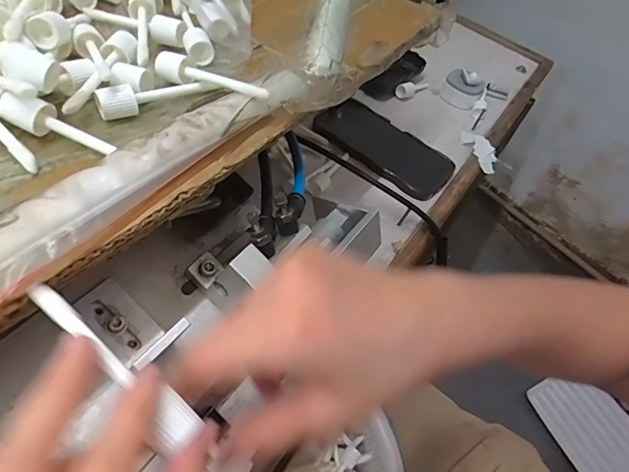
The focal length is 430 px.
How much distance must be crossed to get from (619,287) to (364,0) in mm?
310

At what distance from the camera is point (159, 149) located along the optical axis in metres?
0.226

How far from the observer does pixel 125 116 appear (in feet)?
0.859

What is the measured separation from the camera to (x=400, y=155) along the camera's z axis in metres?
0.503

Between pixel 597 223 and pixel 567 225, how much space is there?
0.094m

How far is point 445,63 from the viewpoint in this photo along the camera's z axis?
77.4 centimetres

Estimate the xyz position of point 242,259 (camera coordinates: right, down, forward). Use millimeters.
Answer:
(-43, 14, 258)

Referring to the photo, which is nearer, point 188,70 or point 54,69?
point 54,69

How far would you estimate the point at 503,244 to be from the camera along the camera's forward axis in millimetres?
1566

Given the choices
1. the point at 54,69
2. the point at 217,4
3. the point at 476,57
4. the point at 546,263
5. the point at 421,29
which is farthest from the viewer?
the point at 546,263

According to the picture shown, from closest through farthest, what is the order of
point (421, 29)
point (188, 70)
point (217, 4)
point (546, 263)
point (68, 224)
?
point (68, 224), point (188, 70), point (217, 4), point (421, 29), point (546, 263)

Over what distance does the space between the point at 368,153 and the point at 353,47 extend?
164mm

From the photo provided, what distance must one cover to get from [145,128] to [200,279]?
0.347 ft

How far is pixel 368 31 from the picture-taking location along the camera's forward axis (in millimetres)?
362

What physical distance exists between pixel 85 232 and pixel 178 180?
0.061 m

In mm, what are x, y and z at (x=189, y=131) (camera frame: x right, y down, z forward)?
(-70, -58, 239)

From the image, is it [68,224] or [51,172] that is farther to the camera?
[51,172]

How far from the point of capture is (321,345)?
0.164 metres

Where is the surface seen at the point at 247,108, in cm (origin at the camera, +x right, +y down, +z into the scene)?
(-4.1, -7.8, 26.4)

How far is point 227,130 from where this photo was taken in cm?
25.1

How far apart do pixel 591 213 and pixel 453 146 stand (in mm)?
986

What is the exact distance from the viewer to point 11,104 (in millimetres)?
224

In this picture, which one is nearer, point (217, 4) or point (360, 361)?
point (360, 361)
